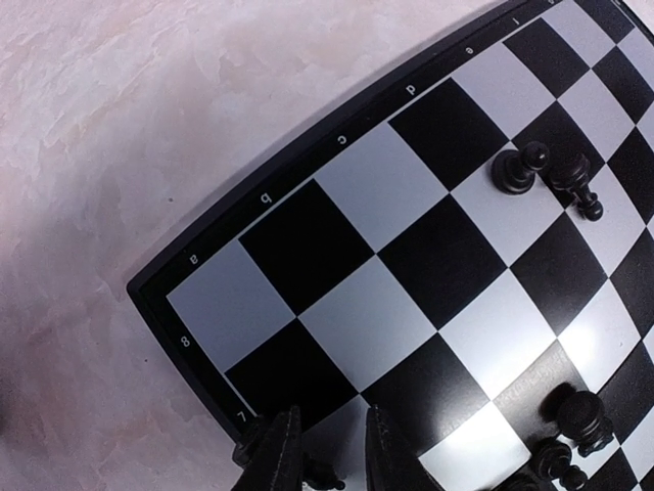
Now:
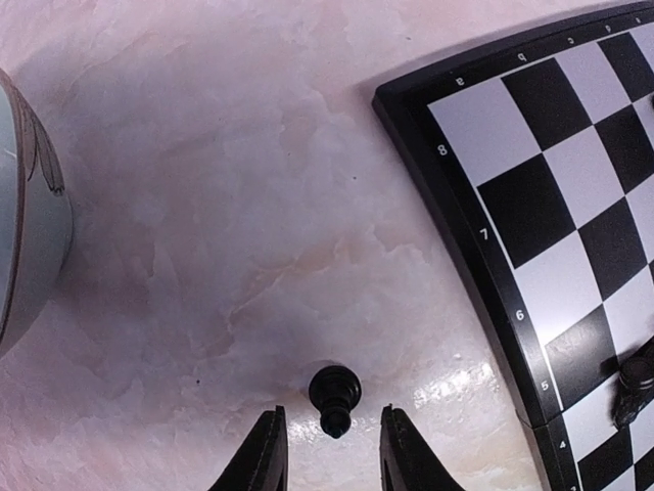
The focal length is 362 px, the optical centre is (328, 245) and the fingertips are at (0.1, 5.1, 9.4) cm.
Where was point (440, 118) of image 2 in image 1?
[180, 307]
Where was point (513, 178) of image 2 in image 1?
[268, 354]
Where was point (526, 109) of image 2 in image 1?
[272, 270]
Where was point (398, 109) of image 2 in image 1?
[142, 307]
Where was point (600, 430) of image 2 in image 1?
out of view
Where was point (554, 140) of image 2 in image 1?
[312, 298]
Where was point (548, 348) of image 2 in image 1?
out of view
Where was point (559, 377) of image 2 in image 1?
out of view
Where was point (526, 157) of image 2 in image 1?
[278, 327]
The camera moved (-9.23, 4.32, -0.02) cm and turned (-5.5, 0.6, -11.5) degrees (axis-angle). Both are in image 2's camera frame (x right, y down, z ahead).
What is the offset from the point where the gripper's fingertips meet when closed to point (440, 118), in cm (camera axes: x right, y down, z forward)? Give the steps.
Match in image 1: (180, 307)
Lens distortion: large, but it mostly cancels out here
Corrected for the turn = (180, 307) rotated by (5.5, -0.6, 11.5) degrees = (171, 241)
Parallax in x = 171 - 440 = -269 px
Pixels from centre = 171 - 328 = -157 px
Depth = (focal length × move right - pixels from centre × move ahead) / parallax = (362 × (-9.23) - (-157) × (-0.02)) / (-269) = (-3341.26 - 3.14) / (-269) = -3344.4 / (-269) = 12.4 cm
Right of the camera ≈ 4.2 cm
Down from the camera ≈ -4.7 cm
From the fingertips = (right, down, depth) - fingertips = (4.2, -4.7, 12.4) - (0.1, 5.1, 9.4) = (4.1, -9.8, 3.0) cm
Would the fingertips close on that exact spot? no
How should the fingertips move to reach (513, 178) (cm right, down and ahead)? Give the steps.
Match in image 1: (268, 354)
Lens distortion: too large to triangulate
Depth ≈ 11.4 cm
Right of the camera ≈ 6.5 cm
Down from the camera ≈ -2.4 cm
From the fingertips = (right, down, depth) - fingertips = (6.5, -2.4, 11.4) - (0.1, 5.1, 9.4) = (6.4, -7.5, 2.0) cm
Would the fingertips close on that exact spot? no
